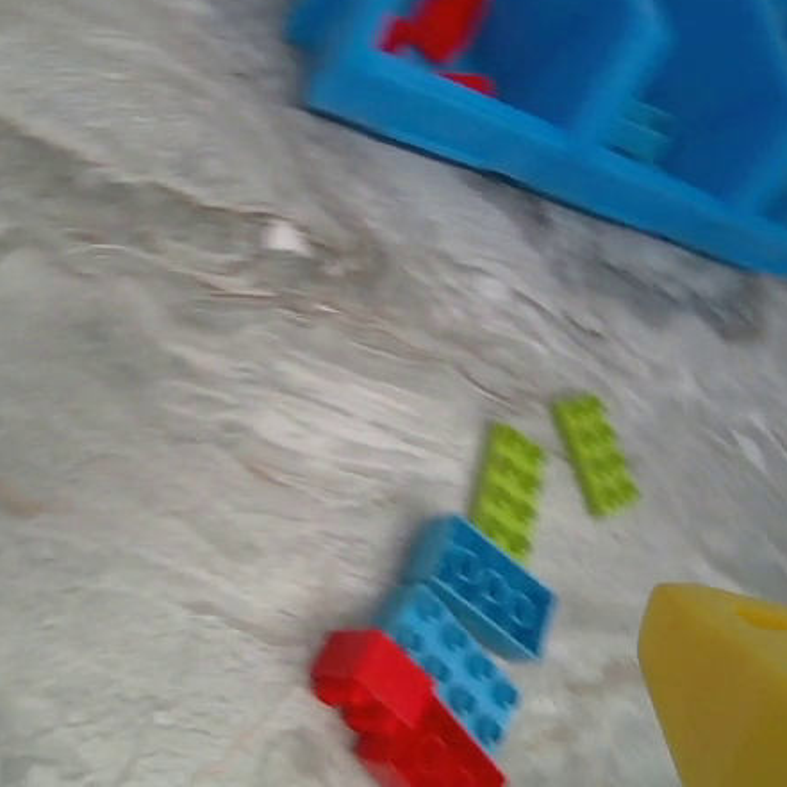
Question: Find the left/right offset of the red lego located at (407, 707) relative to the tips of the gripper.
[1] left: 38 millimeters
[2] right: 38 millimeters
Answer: [2] right: 38 millimeters

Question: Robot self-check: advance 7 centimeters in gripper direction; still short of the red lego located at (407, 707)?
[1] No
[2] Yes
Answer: [2] Yes

